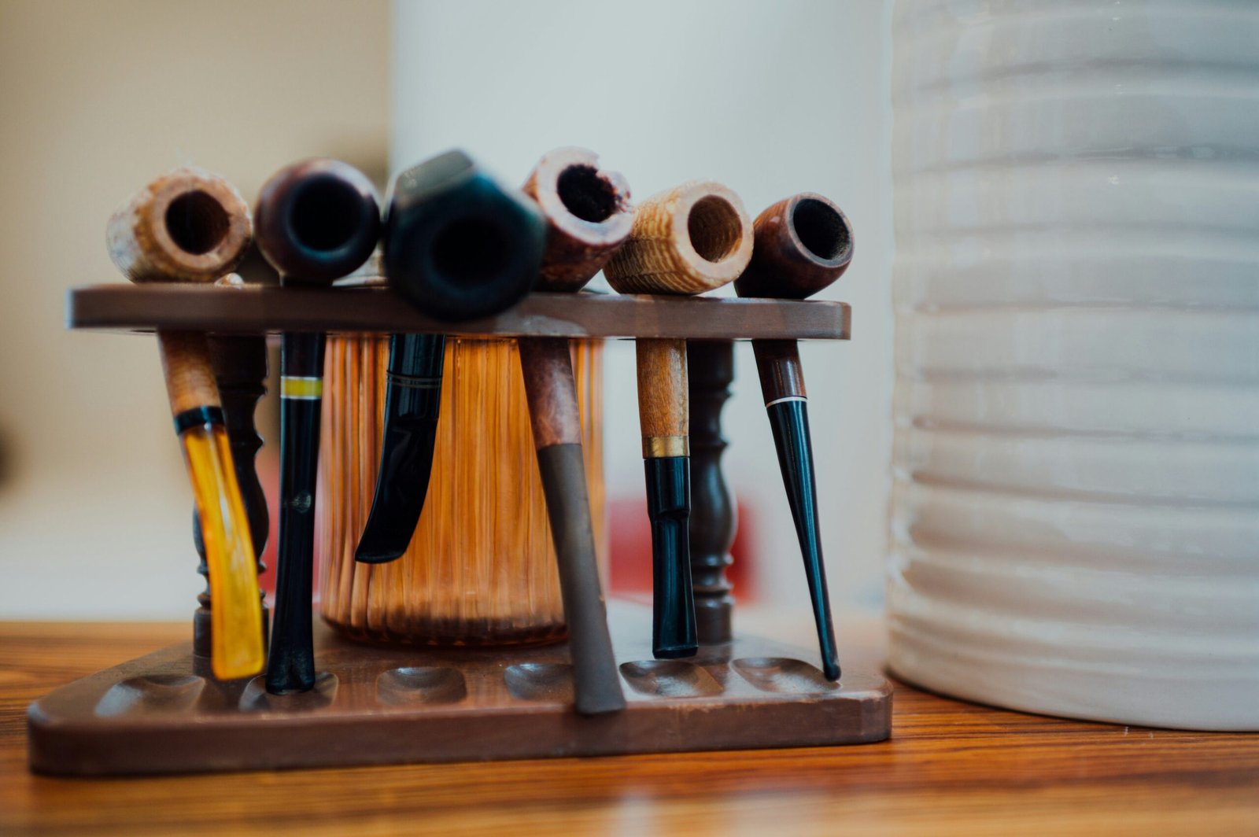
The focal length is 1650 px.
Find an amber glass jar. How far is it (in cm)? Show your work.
Pixel: (463, 501)
Opposite edges: (438, 642), (461, 337)
Apparent span = √((461 - 438)² + (642 - 337)²) = 306 px
True span ≈ 9.4 cm
Distance from the camera = focal length × true span / apparent span = 1650 × 9.4 / 306 = 50.7 cm
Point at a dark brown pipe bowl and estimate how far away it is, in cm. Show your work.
Pixel: (318, 220)
Opposite edges: (266, 258), (371, 182)
Apparent span = √((371 - 266)² + (258 - 182)²) = 130 px
True span ≈ 3.2 cm
Distance from the camera = focal length × true span / apparent span = 1650 × 3.2 / 130 = 40.6 cm
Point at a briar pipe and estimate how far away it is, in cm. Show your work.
Pixel: (554, 406)
Opposite edges: (570, 149), (579, 713)
Apparent span = √((579 - 570)² + (713 - 149)²) = 564 px
True span ≈ 15.1 cm
Distance from the camera = focal length × true span / apparent span = 1650 × 15.1 / 564 = 44.2 cm
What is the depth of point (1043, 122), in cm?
48.1
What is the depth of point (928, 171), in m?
0.510
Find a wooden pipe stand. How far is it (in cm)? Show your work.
Pixel: (469, 681)
Opposite edges: (28, 713), (878, 675)
Apparent span = √((878 - 28)² + (713 - 675)²) = 851 px
True span ≈ 22.8 cm
Distance from the camera = focal length × true span / apparent span = 1650 × 22.8 / 851 = 44.2 cm
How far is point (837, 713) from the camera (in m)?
0.453
